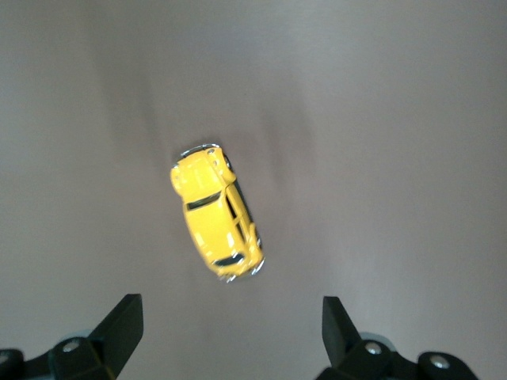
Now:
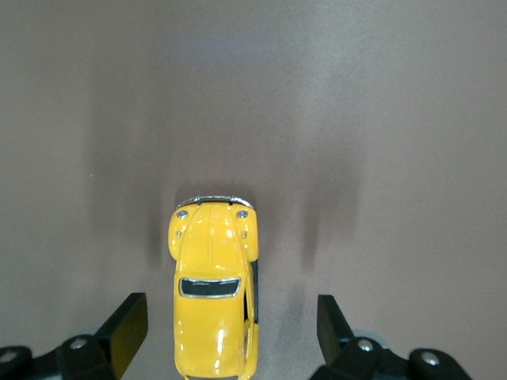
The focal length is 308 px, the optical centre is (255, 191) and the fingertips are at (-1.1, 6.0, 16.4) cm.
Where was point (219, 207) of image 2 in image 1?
[197, 153]
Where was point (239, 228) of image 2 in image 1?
[211, 160]
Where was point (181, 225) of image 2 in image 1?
[178, 173]
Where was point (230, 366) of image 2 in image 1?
[238, 247]
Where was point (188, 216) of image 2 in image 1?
[180, 166]
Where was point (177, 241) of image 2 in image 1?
[178, 183]
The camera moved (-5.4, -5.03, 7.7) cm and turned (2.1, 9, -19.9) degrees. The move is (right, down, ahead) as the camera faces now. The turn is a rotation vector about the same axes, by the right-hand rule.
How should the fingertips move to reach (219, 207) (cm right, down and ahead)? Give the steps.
In image 1: (197, 153)
Lens distortion: small
Without the rotation = (197, 153) rotated by (-2.1, -9, 19.9) degrees = (162, 136)
Parallax in y = 136 − 207 = -71 px
Pixels from centre = 136 − 191 = -55 px
Depth = (focal length × move down − pixels from centre × move ahead) ÷ parallax = (308 × (-5.03) − (-55) × 7.7) ÷ (-71) = (-1549.24 − (-423.5)) ÷ (-71) = -1125.74 ÷ (-71) = 15.9 cm
Right of the camera = (x − centre x) × depth ÷ focal length = (219 − 255) × 15.9 ÷ 308 = -1.9 cm
Down from the camera = (y − centre y) × depth ÷ focal length = (207 − 191) × 15.9 ÷ 308 = 0.8 cm
Offset = (right, down, depth) − fingertips = (-1.9, 0.8, 15.9) − (-1.1, 6.0, 16.4) = (-0.8, -5.2, -0.5) cm
Would the fingertips close on that exact spot? no
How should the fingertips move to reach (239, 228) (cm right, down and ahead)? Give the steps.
In image 1: (211, 160)
Lens distortion: small
Without the rotation = (211, 160) rotated by (-2.1, -9, 19.9) degrees = (173, 148)
Parallax in y = 148 − 228 = -80 px
Pixels from centre = 148 − 191 = -43 px
Depth = (focal length × move down − pixels from centre × move ahead) ÷ parallax = (308 × (-5.03) − (-43) × 7.7) ÷ (-80) = (-1549.24 − (-331.1)) ÷ (-80) = -1218.14 ÷ (-80) = 15.2 cm
Right of the camera = (x − centre x) × depth ÷ focal length = (239 − 255) × 15.2 ÷ 308 = -0.8 cm
Down from the camera = (y − centre y) × depth ÷ focal length = (228 − 191) × 15.2 ÷ 308 = 1.8 cm
Offset = (right, down, depth) − fingertips = (-0.8, 1.8, 15.2) − (-1.1, 6.0, 16.4) = (0.3, -4.2, -1.2) cm
Would the fingertips close on that exact spot? no
